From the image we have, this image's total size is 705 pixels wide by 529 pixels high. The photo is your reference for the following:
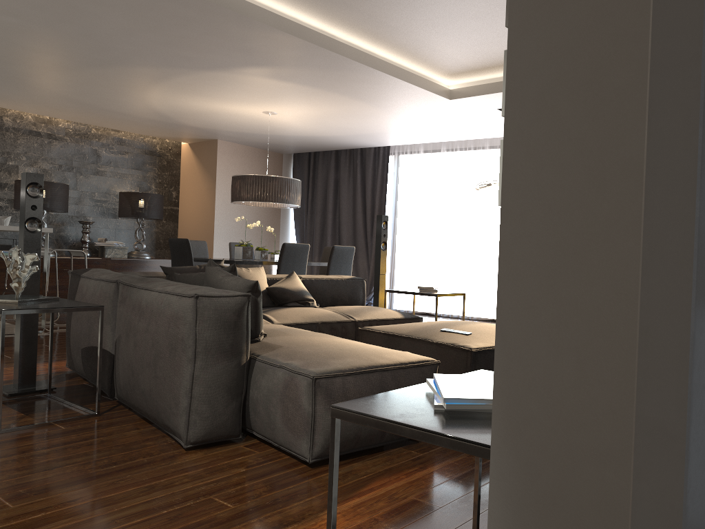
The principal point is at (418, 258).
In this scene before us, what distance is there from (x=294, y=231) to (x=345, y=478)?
27.5 feet

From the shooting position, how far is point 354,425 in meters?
2.55

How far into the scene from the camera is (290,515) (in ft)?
6.61

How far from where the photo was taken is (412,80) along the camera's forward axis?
572 cm

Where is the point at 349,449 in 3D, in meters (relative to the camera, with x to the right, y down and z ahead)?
(-0.30, 0.81, 2.57)

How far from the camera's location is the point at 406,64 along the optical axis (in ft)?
18.8

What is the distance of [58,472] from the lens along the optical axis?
2.30 m

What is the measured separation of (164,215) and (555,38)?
9.63 metres

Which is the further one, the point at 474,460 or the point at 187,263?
the point at 187,263

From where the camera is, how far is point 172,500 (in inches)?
82.5

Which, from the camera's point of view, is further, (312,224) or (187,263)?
(312,224)

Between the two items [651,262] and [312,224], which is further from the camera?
[312,224]

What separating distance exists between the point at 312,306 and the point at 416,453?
226 centimetres

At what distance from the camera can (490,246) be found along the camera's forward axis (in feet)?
28.1

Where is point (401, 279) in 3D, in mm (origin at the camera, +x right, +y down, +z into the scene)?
(-279, 331, 9326)

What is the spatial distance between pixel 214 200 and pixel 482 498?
7761mm

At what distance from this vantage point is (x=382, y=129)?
780 centimetres

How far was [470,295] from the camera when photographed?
876cm

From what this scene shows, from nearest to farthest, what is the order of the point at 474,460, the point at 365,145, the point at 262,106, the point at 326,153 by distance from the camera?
1. the point at 474,460
2. the point at 262,106
3. the point at 365,145
4. the point at 326,153

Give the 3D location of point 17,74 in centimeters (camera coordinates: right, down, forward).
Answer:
(-393, -181, 593)

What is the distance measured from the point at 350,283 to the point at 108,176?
524cm

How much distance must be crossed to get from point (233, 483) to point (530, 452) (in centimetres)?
184

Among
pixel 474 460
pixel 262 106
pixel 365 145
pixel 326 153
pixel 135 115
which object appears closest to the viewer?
pixel 474 460
